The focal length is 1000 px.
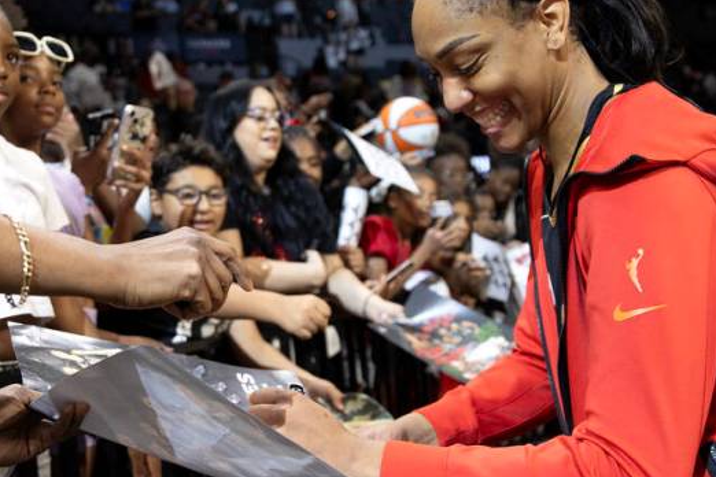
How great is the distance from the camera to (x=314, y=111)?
629 cm

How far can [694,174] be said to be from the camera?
145cm

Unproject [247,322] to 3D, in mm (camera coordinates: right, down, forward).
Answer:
(-392, 299, 3525)

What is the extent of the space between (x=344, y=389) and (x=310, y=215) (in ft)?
2.63

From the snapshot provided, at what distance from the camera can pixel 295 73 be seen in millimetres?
19116

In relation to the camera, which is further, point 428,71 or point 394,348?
point 394,348

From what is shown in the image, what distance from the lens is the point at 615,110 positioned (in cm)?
159

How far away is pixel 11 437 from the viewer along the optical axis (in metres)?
1.59

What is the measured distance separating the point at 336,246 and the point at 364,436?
311 cm

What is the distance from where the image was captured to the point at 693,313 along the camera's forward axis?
54.1 inches

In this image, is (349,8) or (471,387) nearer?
(471,387)

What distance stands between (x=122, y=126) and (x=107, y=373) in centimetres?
221

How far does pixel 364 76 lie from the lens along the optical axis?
17.7 metres

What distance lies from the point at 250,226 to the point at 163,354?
300 centimetres

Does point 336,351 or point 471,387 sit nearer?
point 471,387

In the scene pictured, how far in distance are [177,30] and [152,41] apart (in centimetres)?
82

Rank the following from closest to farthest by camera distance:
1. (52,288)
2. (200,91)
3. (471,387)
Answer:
(52,288) → (471,387) → (200,91)

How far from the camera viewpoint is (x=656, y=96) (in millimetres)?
1604

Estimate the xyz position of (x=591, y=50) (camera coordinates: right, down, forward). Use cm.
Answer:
(40, -32, 174)

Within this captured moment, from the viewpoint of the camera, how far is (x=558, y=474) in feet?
4.55

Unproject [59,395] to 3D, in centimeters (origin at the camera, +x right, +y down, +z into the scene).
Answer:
(-41, 22, 135)

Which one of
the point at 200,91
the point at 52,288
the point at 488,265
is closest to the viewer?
the point at 52,288

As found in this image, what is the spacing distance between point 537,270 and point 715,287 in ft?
1.36
